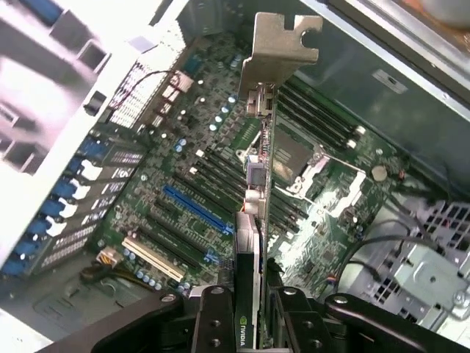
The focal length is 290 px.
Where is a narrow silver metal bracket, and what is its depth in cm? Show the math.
Position in the image: (280, 53)
Opposite edges: (252, 54), (315, 62)
Apparent span = √((315 - 252)² + (62 - 54)²) = 64 px
Real span ≈ 2.3 cm
Distance from the camera = focal length · real span / apparent span = 290 · 2.3 / 64 = 10.4 cm
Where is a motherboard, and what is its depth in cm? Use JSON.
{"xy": [169, 224], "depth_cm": 36.5}
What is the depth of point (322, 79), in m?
0.33
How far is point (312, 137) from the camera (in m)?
0.36
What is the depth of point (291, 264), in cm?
36.8
